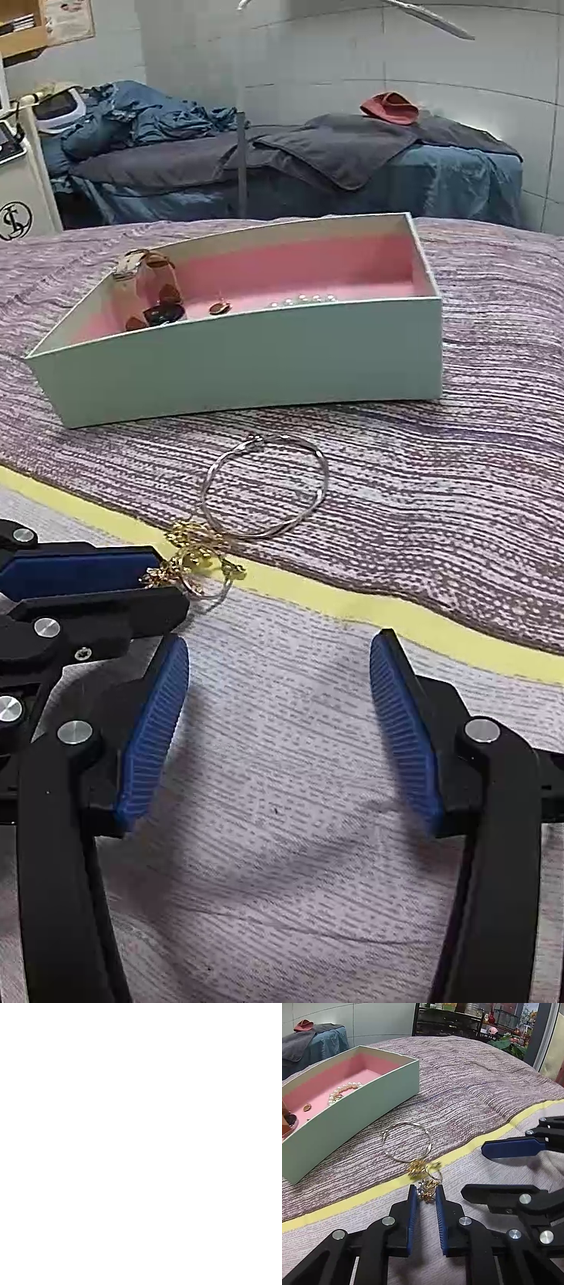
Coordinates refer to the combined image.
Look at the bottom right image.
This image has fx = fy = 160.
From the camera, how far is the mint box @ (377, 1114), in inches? 7.1 in, roughly.
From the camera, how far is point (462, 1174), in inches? 5.5 in, roughly.
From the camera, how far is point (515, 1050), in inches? 72.7 in, roughly.
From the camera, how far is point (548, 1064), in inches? 48.0 in, roughly.
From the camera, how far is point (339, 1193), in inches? 4.9 in, roughly.
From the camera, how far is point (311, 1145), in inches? 5.0 in, roughly.
